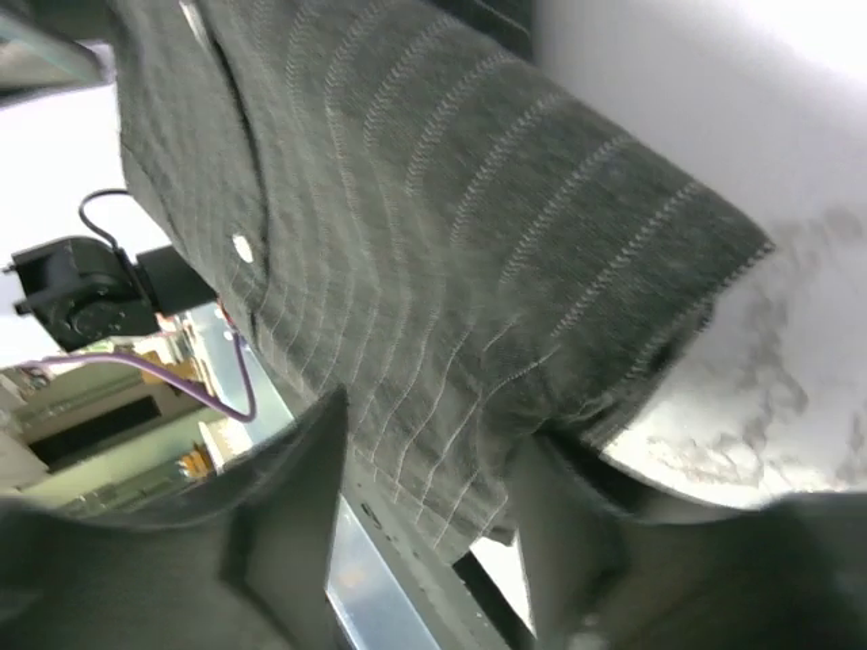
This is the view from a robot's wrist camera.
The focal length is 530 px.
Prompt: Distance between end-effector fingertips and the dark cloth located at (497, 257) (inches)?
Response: That's about 2.5 inches.

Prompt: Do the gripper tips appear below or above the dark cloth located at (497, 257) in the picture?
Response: The gripper tips appear below the dark cloth located at (497, 257) in the picture.

